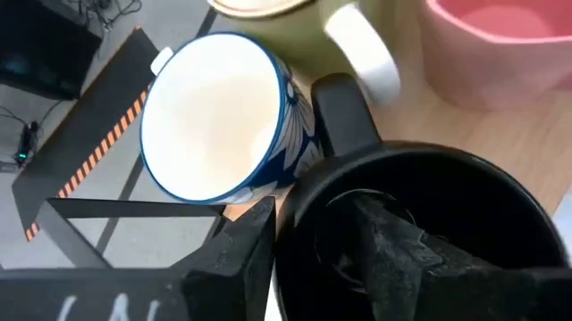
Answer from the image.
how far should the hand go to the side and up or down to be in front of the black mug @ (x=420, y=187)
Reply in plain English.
Jog 46 mm to the right and 4 mm up.
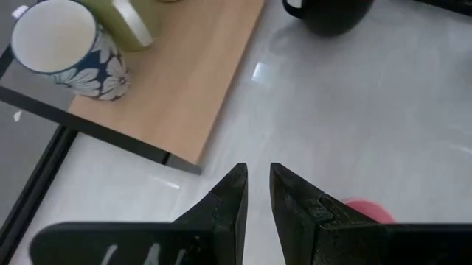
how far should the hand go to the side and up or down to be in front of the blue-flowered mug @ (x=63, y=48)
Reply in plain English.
Jog 181 mm to the left and 56 mm up.
